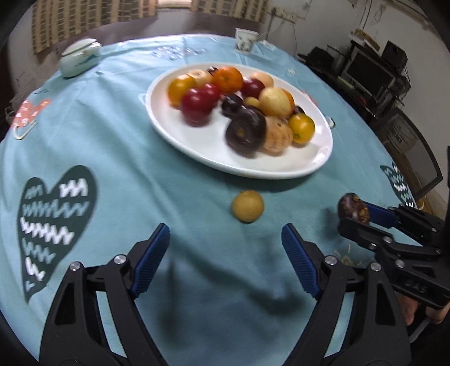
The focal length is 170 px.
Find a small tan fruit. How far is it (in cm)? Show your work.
Position in the image: (247, 207)
Opposite edges: (236, 218), (259, 194)
Size in the image = sqrt((259 - 236)^2 + (218 - 194)^2) = 33 px
Physical size: about 2.8 cm
Depth = focal length * physical size / size in the image = 170 * 2.8 / 33 = 14.4 cm
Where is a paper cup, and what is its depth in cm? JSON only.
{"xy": [246, 38], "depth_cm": 40.0}
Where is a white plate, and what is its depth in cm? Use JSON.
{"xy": [205, 144], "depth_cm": 18.3}
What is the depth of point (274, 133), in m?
0.170
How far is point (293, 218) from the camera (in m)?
0.159
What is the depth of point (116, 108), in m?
0.203
